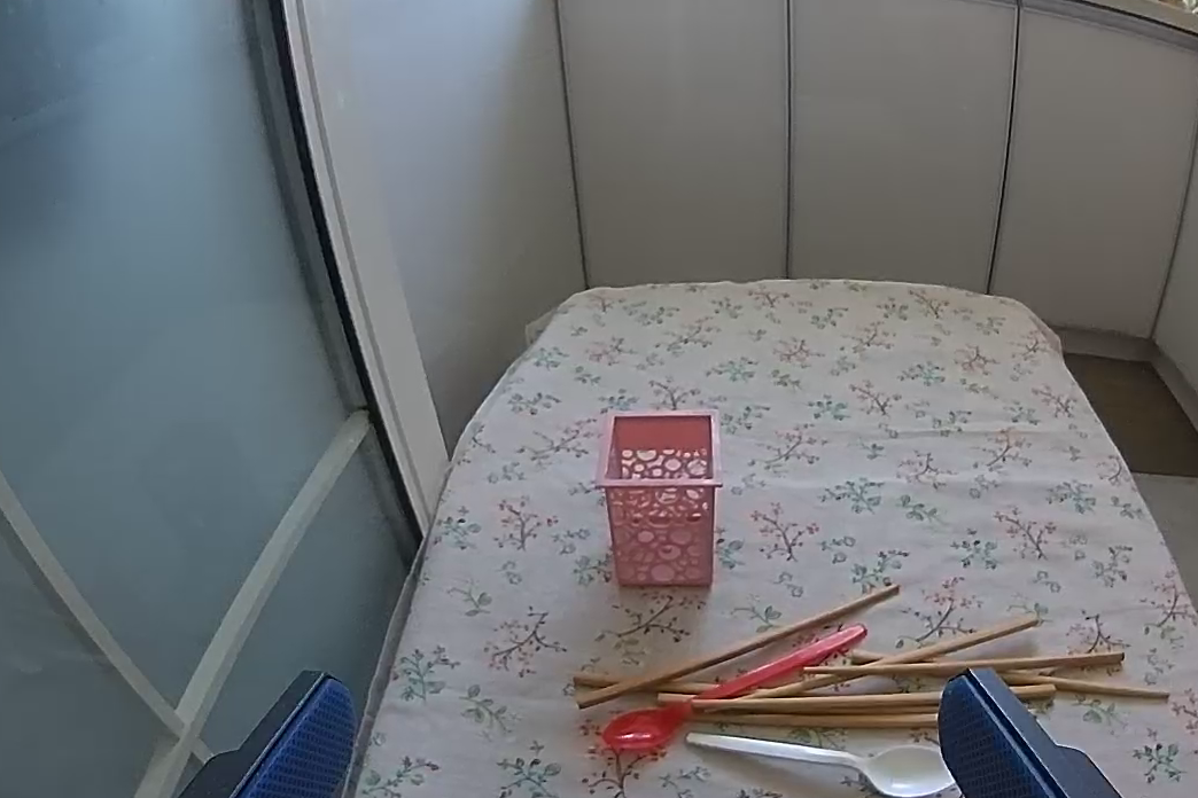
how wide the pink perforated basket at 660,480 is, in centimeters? ~6.9 centimeters
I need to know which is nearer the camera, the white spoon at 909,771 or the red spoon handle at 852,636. the white spoon
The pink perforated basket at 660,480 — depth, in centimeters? ~43.6 centimeters
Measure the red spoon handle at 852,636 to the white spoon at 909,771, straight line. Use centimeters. ~10.7 centimeters
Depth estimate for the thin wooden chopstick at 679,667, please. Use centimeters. ~43.7 centimeters
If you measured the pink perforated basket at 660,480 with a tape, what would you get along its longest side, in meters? ~0.122 meters
